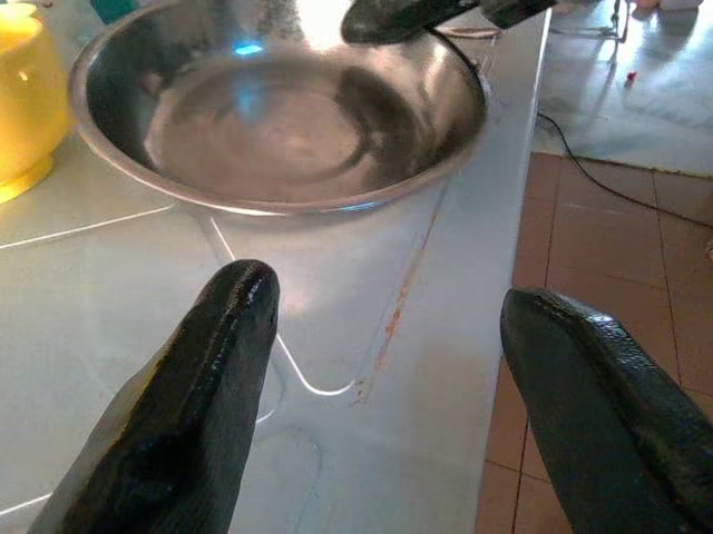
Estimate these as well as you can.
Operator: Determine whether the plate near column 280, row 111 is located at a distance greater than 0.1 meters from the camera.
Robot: yes
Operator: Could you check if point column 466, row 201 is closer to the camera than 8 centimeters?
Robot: no
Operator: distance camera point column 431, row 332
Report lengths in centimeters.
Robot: 14.3
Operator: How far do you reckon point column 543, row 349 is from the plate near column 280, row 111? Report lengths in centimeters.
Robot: 21.0
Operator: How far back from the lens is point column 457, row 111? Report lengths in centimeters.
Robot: 21.7
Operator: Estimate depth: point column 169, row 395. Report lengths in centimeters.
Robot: 6.0
